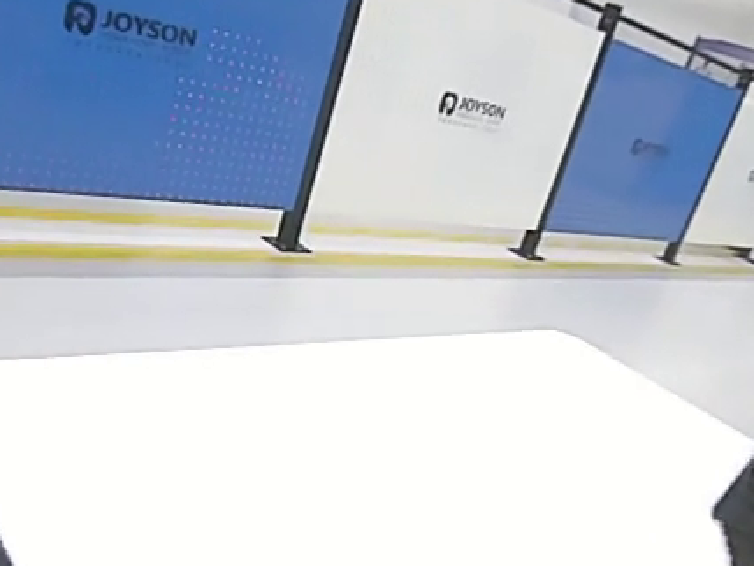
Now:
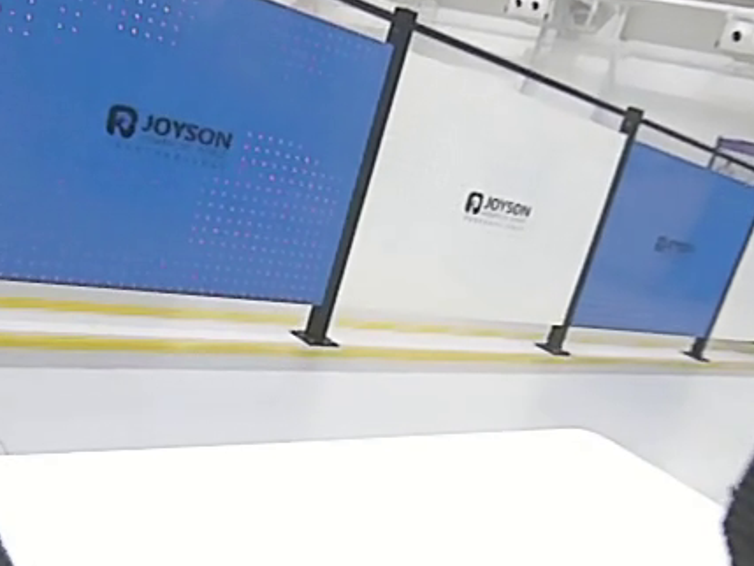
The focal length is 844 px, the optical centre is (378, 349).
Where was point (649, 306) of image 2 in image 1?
[623, 210]
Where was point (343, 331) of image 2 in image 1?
[315, 237]
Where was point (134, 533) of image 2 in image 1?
[106, 439]
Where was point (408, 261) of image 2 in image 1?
[381, 165]
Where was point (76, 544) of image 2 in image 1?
[46, 451]
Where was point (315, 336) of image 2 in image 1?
[287, 242]
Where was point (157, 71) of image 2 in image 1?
out of view
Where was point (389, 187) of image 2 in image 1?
[361, 87]
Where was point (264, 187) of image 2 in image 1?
[231, 87]
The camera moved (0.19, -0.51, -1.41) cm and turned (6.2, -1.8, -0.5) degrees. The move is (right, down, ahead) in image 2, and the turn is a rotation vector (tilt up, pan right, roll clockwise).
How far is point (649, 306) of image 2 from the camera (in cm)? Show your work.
Same point in image 1: (623, 210)
Lens distortion: small
Without the rotation = (623, 210) rotated by (-6.2, 1.8, 0.5) degrees = (650, 304)
Parallax in y = 304 - 306 = -2 px, too small to triangulate
Depth by eye ≈ 433.5 cm
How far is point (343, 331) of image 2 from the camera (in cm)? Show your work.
Same point in image 1: (315, 237)
Lens distortion: small
Without the rotation = (315, 237) rotated by (-6.2, 1.8, 0.5) degrees = (343, 329)
Parallax in y = 329 - 331 = -2 px, too small to triangulate
Depth by eye ≈ 315.0 cm
